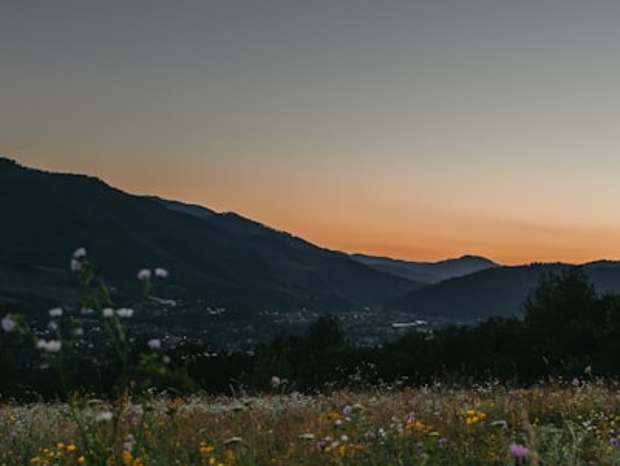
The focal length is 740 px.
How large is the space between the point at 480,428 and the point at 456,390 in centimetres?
564

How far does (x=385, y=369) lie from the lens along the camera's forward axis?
93.5 feet

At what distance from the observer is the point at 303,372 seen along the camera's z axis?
28968mm

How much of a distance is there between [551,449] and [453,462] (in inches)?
47.7

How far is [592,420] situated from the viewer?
7.69m

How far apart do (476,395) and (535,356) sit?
17142 mm

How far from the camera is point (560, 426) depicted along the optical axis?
765cm

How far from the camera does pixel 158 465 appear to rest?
5461 mm

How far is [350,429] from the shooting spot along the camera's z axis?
24.0ft

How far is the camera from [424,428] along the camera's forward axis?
6.99m

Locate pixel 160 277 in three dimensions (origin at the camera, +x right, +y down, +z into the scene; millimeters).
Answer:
(-976, 323, 5261)

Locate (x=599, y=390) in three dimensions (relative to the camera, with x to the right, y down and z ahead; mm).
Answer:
(4650, 2543, 11172)

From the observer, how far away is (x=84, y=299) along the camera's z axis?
455 cm

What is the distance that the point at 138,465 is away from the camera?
5.81 metres

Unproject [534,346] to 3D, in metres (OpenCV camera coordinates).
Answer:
(8.80, 4.44, 27.61)
